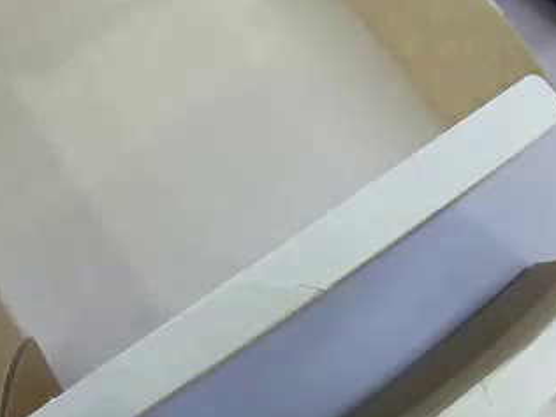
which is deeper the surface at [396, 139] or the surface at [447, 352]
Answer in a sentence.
It would be the surface at [396, 139].
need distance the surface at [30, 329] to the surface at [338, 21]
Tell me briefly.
approx 174 mm
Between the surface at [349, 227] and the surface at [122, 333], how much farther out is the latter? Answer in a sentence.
My estimate is 81 mm.
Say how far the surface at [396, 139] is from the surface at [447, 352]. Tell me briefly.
Looks like 85 mm.
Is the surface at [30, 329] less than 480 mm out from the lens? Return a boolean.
True
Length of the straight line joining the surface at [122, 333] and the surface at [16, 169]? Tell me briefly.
Somewhere around 80 mm.
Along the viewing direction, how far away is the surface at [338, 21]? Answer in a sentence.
I'd say 255 mm.
